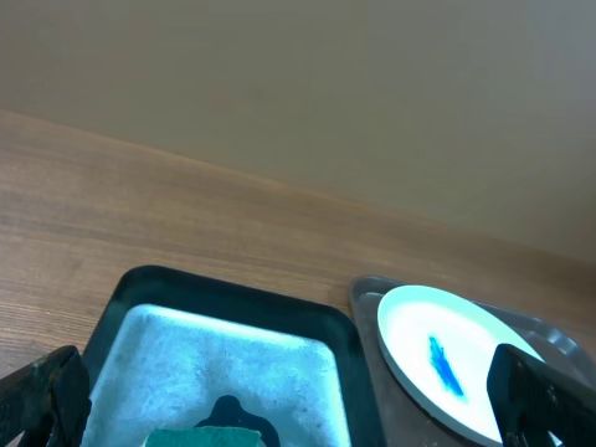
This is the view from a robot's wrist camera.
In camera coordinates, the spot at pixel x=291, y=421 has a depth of 27 centimetres.
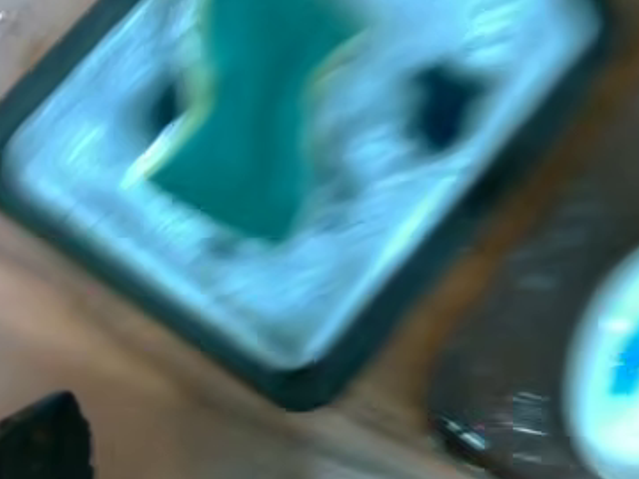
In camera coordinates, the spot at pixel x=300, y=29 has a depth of 26 centimetres.
